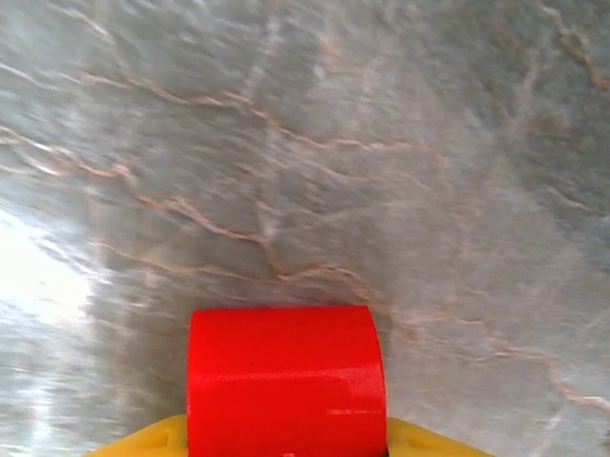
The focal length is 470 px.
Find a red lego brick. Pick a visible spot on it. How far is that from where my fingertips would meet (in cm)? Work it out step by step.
Where the fingertips would meet: pixel (287, 445), depth ≈ 9.4 cm
Red lego brick: pixel (288, 423), depth ≈ 7.1 cm
Ahead = object depth − fingertip depth = 7.1 − 9.4 = -2.3 cm
Right of the fingertips ≈ 0.0 cm
Down from the fingertips ≈ -1.2 cm
Straight-line distance = √(ahead² + right² + down²) = √((-2.3)² + 0.0² + (-1.2)²) = 2.6 cm
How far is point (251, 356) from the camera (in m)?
0.073
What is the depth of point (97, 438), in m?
0.094
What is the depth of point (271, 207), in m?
0.080
